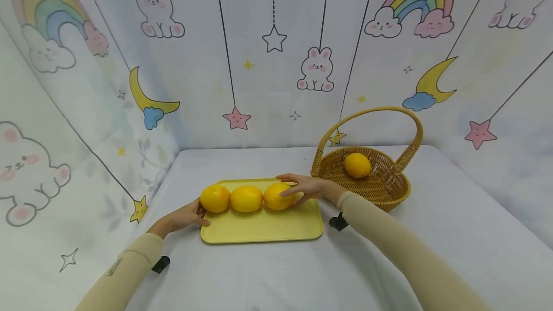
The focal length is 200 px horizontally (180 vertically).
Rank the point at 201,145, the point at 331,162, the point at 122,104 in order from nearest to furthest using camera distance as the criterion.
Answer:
the point at 122,104 < the point at 331,162 < the point at 201,145

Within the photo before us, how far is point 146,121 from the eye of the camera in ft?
2.023

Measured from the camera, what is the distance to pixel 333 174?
0.674 metres

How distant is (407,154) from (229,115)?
1.866 feet

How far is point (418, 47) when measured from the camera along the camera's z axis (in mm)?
588

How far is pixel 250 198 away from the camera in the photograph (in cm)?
51.6

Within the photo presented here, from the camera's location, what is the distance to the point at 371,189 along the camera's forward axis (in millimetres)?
622

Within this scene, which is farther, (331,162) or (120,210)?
(331,162)

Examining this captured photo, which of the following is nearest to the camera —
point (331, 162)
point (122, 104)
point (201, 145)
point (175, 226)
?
point (175, 226)

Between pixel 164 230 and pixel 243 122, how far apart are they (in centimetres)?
45.3

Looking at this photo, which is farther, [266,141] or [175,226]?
[266,141]

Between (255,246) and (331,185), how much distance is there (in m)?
0.239

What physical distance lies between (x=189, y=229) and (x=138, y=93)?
45.4cm

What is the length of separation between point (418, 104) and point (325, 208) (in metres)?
0.542

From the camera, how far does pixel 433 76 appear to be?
64.6 centimetres

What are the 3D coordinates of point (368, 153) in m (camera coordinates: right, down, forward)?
(0.312, -0.007, 0.675)

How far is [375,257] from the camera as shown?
1.511ft

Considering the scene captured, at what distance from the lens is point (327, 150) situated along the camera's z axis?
0.673m

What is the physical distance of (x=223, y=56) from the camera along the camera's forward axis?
587 mm

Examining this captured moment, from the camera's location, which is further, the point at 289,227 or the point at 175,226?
the point at 289,227

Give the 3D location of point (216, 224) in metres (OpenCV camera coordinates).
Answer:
(-0.151, 0.197, 0.525)

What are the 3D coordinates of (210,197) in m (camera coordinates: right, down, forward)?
(-0.162, 0.116, 0.512)

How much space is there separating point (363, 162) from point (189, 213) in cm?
51.8
